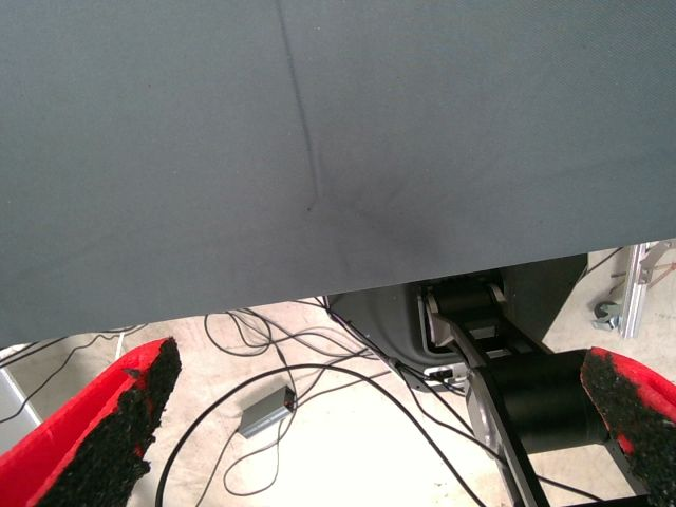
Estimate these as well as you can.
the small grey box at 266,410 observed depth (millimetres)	1655
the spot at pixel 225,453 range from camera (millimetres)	1799
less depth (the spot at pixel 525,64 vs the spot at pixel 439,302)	spot at pixel 525,64
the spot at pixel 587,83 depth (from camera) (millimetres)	249
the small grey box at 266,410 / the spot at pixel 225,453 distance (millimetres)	354
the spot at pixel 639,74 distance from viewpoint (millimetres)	248
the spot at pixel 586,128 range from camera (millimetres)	261
